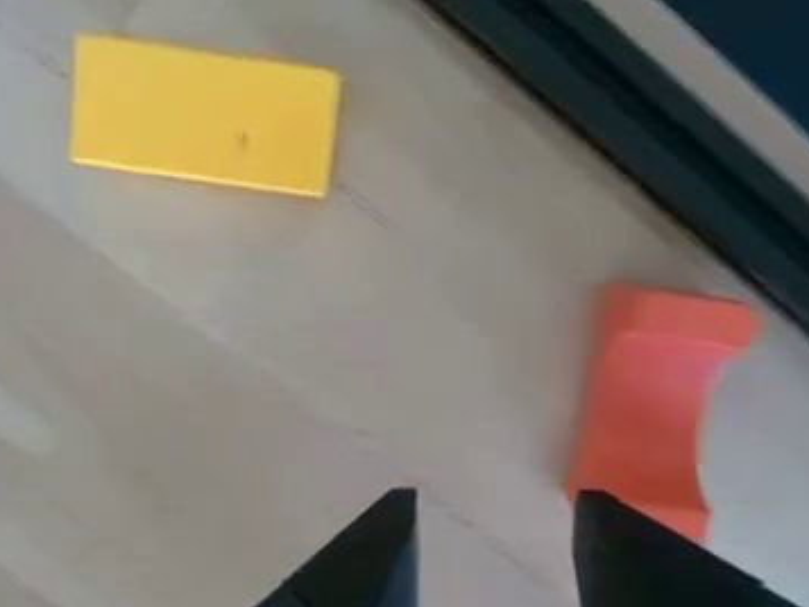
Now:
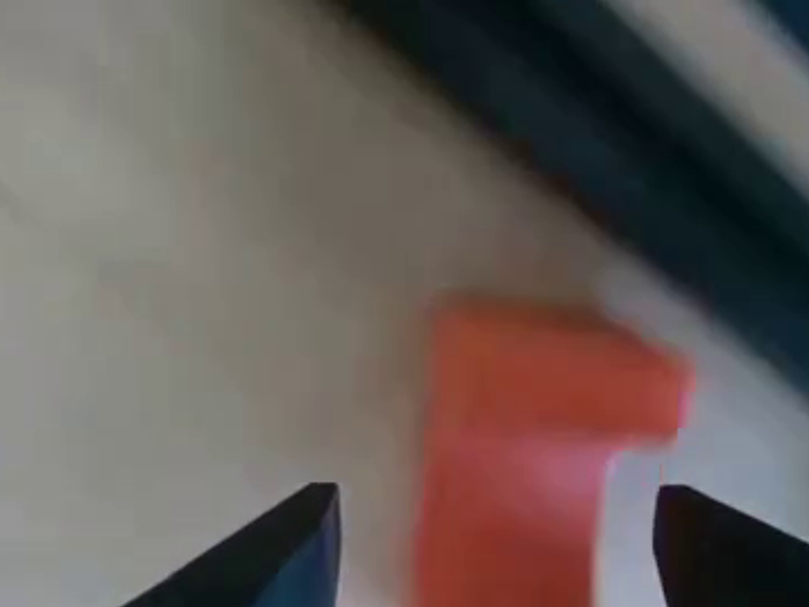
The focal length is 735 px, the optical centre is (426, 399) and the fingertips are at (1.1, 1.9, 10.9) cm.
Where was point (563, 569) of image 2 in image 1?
[676, 433]
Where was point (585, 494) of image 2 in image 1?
[692, 384]
